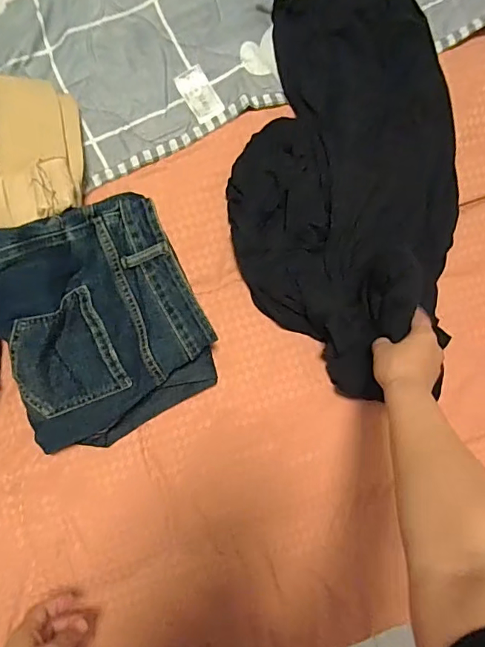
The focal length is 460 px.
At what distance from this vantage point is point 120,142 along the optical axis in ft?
2.051

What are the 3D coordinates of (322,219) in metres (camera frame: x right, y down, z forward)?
(0.104, -0.133, 0.621)

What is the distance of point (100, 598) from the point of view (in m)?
0.552

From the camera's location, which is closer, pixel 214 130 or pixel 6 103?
pixel 6 103

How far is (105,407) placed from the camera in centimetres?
54.1

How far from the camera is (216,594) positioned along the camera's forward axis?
0.575 metres

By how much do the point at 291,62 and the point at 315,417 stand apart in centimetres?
48.8

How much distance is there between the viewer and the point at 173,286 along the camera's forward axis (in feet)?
1.820

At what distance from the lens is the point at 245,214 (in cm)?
60.6

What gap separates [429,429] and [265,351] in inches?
10.16

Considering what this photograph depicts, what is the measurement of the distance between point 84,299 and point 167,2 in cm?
44.1

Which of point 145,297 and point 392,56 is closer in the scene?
point 145,297

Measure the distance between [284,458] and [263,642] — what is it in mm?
237

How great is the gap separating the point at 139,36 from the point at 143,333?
16.43 inches

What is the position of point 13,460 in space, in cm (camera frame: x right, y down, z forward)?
(-29.5, 17.8, 56.3)

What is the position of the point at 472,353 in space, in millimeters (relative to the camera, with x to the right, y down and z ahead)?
(322, 46, 660)

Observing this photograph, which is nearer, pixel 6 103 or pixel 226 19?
pixel 6 103

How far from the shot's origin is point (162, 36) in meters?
0.657

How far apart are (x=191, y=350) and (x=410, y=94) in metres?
0.483

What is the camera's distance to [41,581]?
0.546m

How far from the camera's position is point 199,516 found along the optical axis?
582 mm
